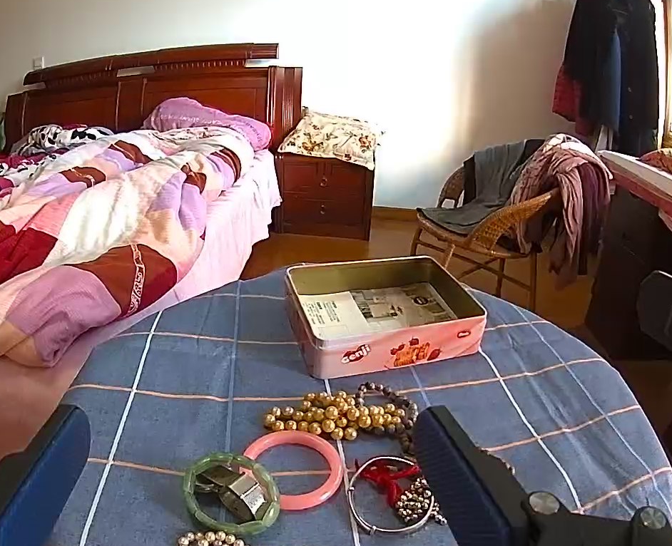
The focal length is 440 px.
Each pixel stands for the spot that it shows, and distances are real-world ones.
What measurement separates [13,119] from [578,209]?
3.207 metres

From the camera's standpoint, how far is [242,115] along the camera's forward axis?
229.0cm

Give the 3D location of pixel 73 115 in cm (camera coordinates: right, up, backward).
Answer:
(-160.2, 103.1, -228.1)

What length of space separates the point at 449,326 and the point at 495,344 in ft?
0.299

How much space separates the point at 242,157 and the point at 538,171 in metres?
1.170

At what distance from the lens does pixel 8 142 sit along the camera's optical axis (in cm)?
228.4

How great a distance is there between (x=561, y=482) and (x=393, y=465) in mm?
148

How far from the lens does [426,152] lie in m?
2.622

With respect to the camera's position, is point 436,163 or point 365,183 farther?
point 436,163

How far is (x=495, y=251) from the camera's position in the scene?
1.351 metres

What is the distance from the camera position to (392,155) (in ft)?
8.621

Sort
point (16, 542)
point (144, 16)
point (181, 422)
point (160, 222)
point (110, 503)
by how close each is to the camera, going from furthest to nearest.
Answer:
1. point (144, 16)
2. point (160, 222)
3. point (181, 422)
4. point (110, 503)
5. point (16, 542)

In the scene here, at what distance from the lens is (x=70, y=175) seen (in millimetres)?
1173

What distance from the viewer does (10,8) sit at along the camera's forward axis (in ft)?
6.920

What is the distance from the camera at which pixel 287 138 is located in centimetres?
228.2

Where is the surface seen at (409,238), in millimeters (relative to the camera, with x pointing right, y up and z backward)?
(428, 199, -2531)

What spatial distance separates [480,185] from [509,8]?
1.505 meters

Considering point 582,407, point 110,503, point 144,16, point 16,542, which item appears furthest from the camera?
point 144,16

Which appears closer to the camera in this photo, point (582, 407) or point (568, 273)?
point (582, 407)

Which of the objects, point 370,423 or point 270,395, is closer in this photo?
point 370,423

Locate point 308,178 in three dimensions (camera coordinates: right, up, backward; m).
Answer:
(-0.138, 0.503, -2.310)

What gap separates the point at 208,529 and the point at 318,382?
191mm

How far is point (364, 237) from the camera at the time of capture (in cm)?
244.7
